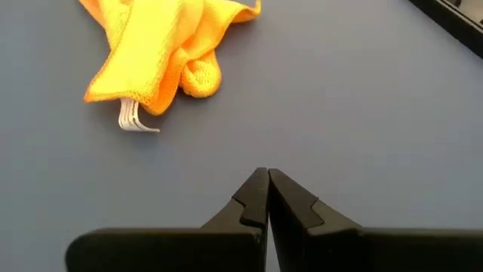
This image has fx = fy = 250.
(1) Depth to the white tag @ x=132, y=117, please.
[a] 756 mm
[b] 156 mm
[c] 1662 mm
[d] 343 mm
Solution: [b]
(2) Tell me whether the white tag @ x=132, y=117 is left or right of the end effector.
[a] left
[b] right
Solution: [a]
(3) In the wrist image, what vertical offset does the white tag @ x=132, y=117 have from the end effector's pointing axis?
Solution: up by 13 mm
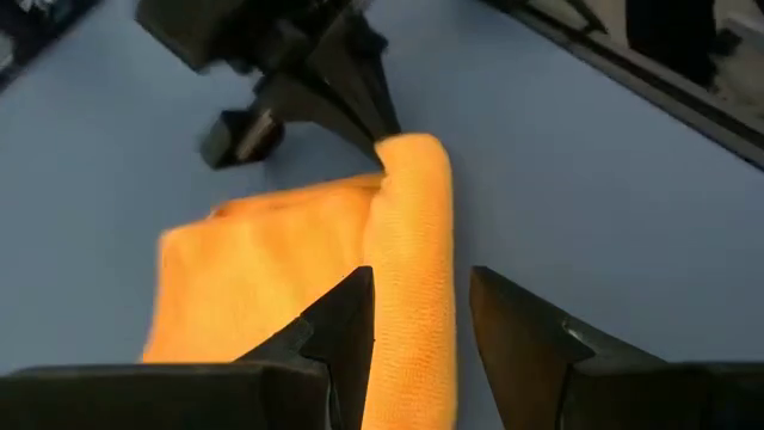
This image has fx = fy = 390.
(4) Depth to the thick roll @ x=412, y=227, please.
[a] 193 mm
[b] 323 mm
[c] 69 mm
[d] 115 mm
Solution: [a]
